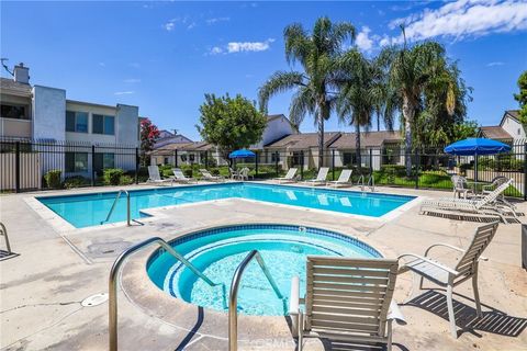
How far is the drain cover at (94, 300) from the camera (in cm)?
342.8
